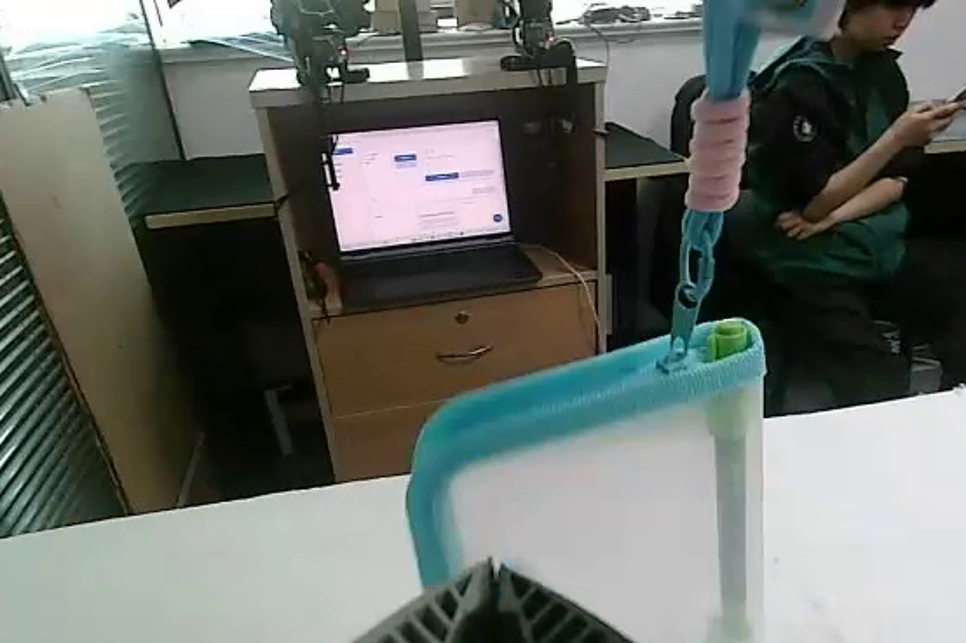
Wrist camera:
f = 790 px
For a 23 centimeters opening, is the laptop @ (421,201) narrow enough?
No.
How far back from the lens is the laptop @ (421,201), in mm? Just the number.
1452
